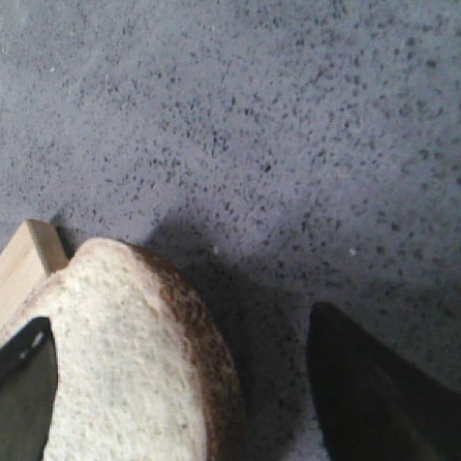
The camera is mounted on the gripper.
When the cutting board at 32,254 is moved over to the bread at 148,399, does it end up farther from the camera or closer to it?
closer
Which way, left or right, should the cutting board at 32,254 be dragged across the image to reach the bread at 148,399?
right
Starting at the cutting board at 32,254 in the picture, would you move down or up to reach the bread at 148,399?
down
